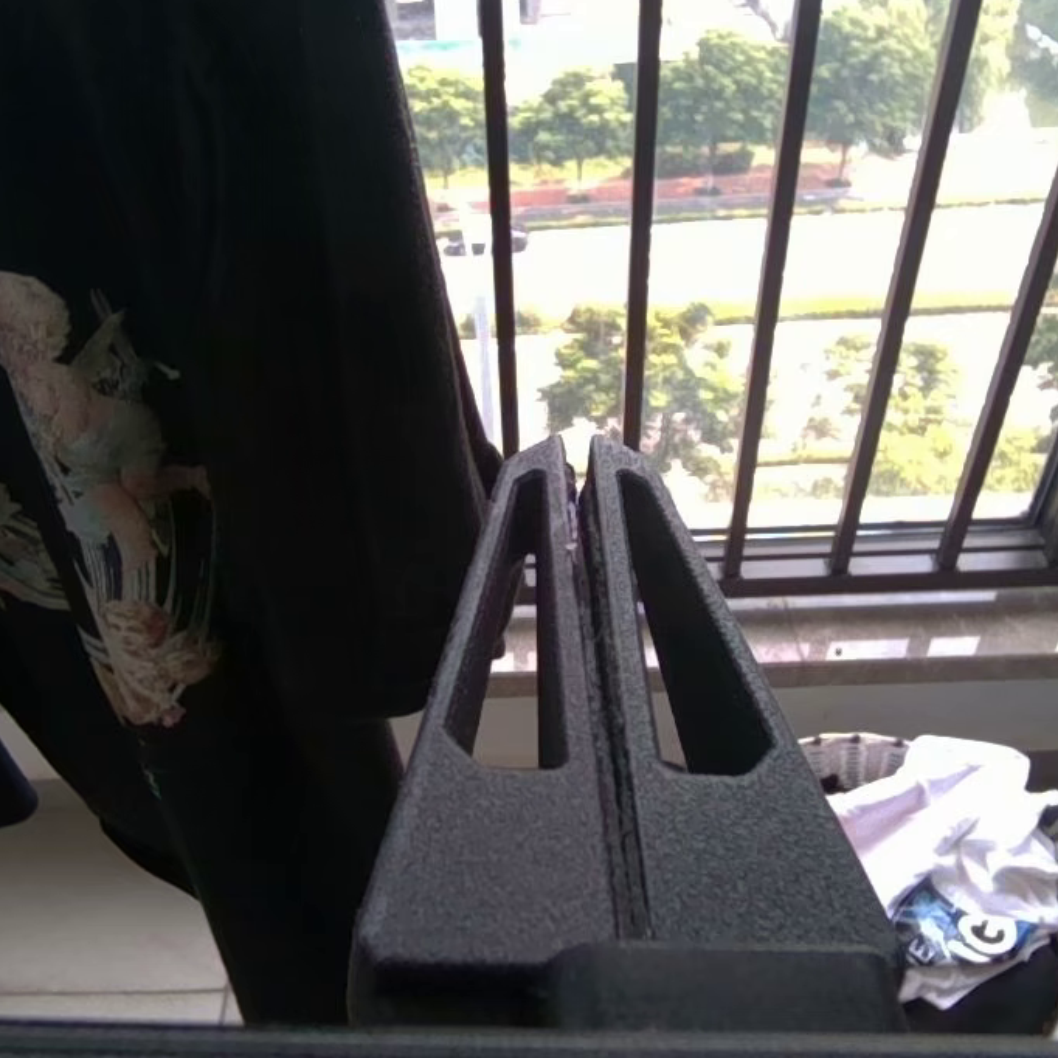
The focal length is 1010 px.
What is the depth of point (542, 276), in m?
0.98
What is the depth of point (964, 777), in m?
0.94
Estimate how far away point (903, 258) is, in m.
0.94
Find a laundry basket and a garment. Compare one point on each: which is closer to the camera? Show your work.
Laundry basket: at (852, 757), depth ≈ 100.9 cm
Garment: at (956, 854), depth ≈ 90.1 cm
Depths: 90.1 < 100.9
Answer: garment
